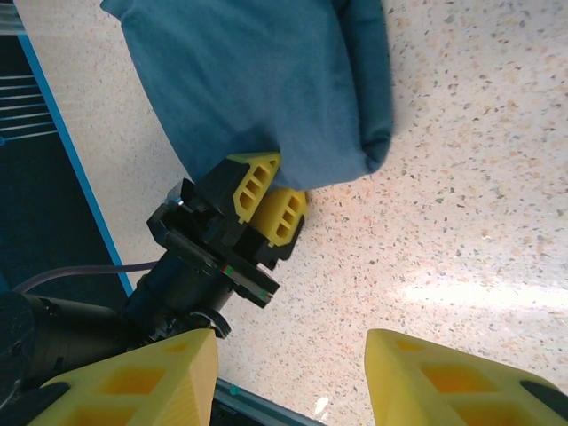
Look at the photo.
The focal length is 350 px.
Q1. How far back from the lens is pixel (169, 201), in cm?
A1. 23.8 cm.

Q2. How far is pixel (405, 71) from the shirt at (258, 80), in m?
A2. 0.096 m.

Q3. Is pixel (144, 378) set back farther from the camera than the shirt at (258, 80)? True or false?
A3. False.

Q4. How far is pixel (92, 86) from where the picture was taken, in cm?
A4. 48.5 cm.

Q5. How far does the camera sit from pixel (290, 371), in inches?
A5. 14.9 in.

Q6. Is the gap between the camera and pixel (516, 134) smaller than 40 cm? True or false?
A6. True.

